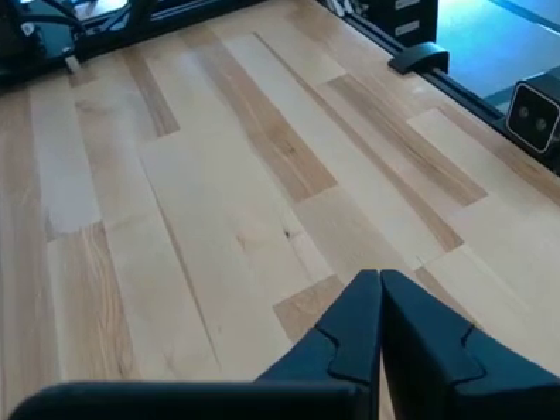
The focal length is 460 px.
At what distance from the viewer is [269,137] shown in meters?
0.433

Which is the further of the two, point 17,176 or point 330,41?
point 330,41

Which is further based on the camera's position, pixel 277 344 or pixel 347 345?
pixel 277 344

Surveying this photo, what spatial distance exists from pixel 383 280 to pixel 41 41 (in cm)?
64.2

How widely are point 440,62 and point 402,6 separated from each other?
309 millimetres

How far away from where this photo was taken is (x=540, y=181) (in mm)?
327

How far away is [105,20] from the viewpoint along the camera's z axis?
637mm

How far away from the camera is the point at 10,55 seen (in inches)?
23.29

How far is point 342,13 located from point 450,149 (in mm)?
293

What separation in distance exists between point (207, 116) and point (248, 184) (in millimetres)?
121

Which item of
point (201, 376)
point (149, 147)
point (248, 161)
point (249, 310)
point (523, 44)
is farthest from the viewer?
point (523, 44)

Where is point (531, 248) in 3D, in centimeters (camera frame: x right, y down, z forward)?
(17.0, 2.6, 29.1)

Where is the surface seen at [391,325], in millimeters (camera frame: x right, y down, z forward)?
(21, 22, 85)

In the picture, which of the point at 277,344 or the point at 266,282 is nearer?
the point at 277,344

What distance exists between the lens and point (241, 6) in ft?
2.125

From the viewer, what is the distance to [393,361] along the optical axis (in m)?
0.085

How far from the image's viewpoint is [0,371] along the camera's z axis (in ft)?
1.043

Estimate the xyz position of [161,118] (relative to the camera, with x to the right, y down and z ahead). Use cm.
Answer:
(-11.9, -9.5, 49.1)

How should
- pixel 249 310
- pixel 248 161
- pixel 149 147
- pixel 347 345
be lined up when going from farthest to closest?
pixel 149 147, pixel 248 161, pixel 249 310, pixel 347 345

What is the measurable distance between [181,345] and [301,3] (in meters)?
0.501

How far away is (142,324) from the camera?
0.319 meters

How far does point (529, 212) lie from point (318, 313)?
0.554 ft

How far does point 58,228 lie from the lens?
0.403 m
